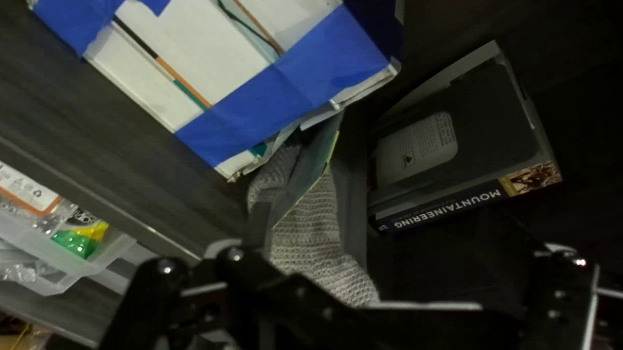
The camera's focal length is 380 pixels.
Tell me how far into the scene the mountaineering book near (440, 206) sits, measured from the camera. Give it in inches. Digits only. 17.8
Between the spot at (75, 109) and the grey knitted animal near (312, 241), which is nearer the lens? spot at (75, 109)
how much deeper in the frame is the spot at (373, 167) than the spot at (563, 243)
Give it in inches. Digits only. 5.8
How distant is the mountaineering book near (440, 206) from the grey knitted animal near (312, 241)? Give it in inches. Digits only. 6.5
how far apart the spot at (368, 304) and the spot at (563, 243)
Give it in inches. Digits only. 8.2
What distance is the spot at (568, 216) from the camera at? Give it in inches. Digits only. 15.6
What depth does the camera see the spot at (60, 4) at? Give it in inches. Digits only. 10.3
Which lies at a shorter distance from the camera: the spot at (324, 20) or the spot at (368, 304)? spot at (324, 20)
